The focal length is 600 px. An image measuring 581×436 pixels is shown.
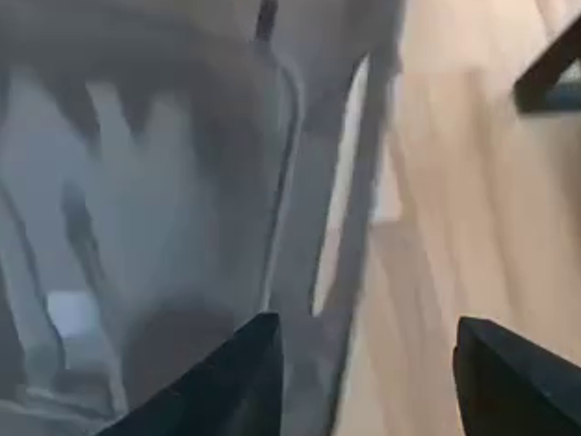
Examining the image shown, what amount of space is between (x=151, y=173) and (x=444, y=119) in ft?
0.325

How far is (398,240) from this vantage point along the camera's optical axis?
0.627 feet

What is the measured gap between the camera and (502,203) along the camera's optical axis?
0.650 ft

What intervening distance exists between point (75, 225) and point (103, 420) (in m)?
0.057

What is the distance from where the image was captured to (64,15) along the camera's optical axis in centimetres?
20.2

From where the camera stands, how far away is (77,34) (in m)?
0.201

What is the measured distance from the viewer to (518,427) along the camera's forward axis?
78mm

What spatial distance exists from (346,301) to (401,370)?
0.027 metres

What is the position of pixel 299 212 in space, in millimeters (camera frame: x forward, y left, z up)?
(191, -3, 2)

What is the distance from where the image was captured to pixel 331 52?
20.8 cm

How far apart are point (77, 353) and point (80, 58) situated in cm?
9.3

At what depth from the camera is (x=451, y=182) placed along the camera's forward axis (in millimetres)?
199

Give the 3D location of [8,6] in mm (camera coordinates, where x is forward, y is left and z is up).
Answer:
(201, 91, 69)

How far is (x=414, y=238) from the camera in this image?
19.2cm

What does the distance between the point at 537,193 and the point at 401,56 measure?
0.067 m

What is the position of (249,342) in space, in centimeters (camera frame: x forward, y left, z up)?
(9.1, 0.6, -1.9)

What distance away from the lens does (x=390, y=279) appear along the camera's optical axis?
187mm

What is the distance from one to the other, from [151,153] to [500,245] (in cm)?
11.6
